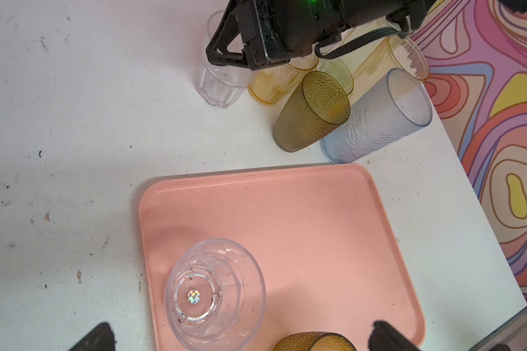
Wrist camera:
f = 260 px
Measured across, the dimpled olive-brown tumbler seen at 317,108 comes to 0.069 m.
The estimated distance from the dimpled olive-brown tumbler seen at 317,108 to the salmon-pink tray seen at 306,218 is 0.143 m.
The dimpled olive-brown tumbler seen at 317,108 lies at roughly 0.353 m from the camera.
